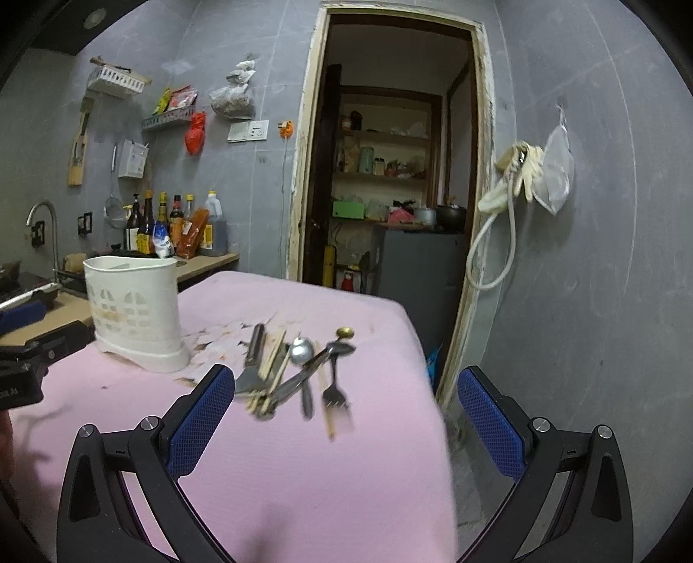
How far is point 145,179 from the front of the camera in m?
0.897

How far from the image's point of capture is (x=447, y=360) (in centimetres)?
111.0

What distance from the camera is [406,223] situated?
1.445 meters

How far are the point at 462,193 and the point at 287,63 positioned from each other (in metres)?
1.259

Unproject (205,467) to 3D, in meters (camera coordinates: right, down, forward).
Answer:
(-0.110, 0.142, 0.156)

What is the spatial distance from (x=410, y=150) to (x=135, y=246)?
84.00 inches

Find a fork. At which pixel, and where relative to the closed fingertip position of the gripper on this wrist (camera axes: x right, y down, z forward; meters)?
[334, 389], offset (-0.011, 0.074, 0.150)

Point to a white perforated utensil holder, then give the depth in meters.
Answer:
(136, 312), 0.242 meters

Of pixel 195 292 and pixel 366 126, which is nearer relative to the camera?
pixel 195 292

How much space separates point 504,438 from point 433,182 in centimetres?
221.6

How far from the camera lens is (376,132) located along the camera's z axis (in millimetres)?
1951

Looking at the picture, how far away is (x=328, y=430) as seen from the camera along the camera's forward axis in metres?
0.221

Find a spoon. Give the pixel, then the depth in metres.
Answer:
[302,350], 0.331 metres

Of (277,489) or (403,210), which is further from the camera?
(403,210)

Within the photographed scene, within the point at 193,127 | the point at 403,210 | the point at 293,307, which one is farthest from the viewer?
the point at 403,210

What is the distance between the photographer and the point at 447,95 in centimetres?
167.6

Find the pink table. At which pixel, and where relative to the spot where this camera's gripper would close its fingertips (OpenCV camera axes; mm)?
[302,454], offset (-35, 101, 61)

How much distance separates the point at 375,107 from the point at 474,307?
194.9cm

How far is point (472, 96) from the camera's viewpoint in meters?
0.851

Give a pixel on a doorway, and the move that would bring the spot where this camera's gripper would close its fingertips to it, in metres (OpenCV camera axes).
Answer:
[390, 173], offset (0.392, -1.022, 1.955)

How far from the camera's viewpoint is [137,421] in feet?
0.568

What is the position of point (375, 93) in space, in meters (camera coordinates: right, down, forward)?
(0.277, -1.687, 1.833)

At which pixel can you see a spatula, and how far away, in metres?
[251,359], 0.315 metres
